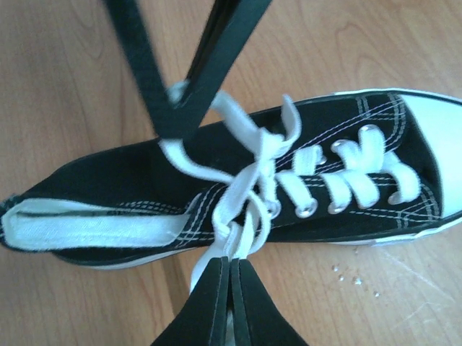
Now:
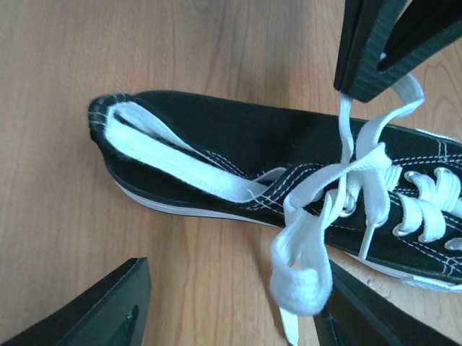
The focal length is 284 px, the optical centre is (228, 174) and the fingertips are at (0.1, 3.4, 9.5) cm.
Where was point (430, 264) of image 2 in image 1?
[384, 225]
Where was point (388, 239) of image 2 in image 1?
[331, 218]
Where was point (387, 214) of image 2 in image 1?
[312, 199]
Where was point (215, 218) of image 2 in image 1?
[164, 257]
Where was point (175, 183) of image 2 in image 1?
[103, 250]
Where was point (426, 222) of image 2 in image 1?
[355, 192]
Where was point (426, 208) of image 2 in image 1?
[350, 178]
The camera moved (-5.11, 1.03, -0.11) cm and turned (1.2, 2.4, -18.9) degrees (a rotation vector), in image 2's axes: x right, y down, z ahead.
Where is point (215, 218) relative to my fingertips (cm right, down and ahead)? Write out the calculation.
Match in image 1: (164, 257)
Lens distortion: small
Corrected for the turn = (164, 257) rotated by (-1.2, -2.4, 18.9) degrees = (126, 237)
Disparity in x = 126 − 215 = -89 px
Pixels from centre = 126 − 228 = -102 px
Depth = (focal length × move right − pixels from centre × move ahead) / disparity = (284 × (-5.11) − (-102) × (-0.11)) / (-89) = (-1451.24 − 11.22) / (-89) = -1462.46 / (-89) = 16.4 cm
Right of the camera = (x − centre x) × depth / focal length = (215 − 228) × 16.4 / 284 = -0.8 cm
Down from the camera = (y − centre y) × depth / focal length = (218 − 174) × 16.4 / 284 = 2.5 cm
Offset = (right, down, depth) − fingertips = (-0.8, 2.5, 16.4) − (0.1, 3.4, 9.5) = (-0.9, -0.9, 6.9) cm
Between the fingers? no
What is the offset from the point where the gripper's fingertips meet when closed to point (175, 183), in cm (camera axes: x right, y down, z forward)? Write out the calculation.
Match in image 1: (103, 250)
Lens distortion: small
Corrected for the turn = (103, 250) rotated by (-1.2, -2.4, 18.9) degrees = (69, 210)
Disparity in x = 69 − 175 = -106 px
Pixels from centre = 69 − 228 = -159 px
Depth = (focal length × move right − pixels from centre × move ahead) / disparity = (284 × (-5.11) − (-159) × (-0.11)) / (-106) = (-1451.24 − 17.49) / (-106) = -1468.73 / (-106) = 13.9 cm
Right of the camera = (x − centre x) × depth / focal length = (175 − 228) × 13.9 / 284 = -2.6 cm
Down from the camera = (y − centre y) × depth / focal length = (183 − 174) × 13.9 / 284 = 0.4 cm
Offset = (right, down, depth) − fingertips = (-2.6, 0.4, 13.9) − (0.1, 3.4, 9.5) = (-2.7, -3.0, 4.4) cm
Between the fingers? no
